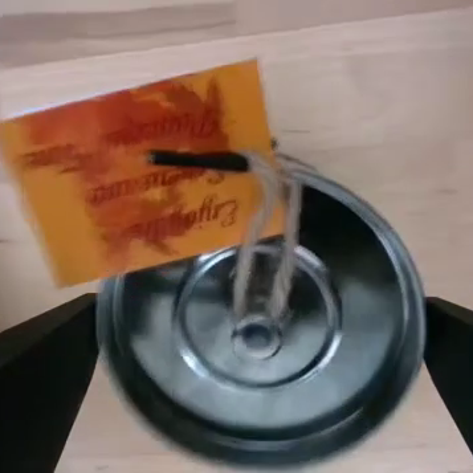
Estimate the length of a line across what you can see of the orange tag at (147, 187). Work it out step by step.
Physical span ≈ 3.5 cm
Endpoints: (123, 91), (166, 262)
Apparent span = √((166 - 123)² + (262 - 91)²) = 176 px
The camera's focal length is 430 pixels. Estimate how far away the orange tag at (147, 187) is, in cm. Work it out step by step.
Depth = focal length × physical span / apparent span = 430 × 3.5 / 176 = 8.6 cm
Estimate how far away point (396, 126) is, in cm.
17.3
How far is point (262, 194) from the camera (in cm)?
8.7
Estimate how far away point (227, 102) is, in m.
0.08
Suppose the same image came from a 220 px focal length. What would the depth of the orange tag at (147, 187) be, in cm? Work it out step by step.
Depth = focal length × physical span / apparent span = 220 × 3.5 / 176 = 4.4 cm
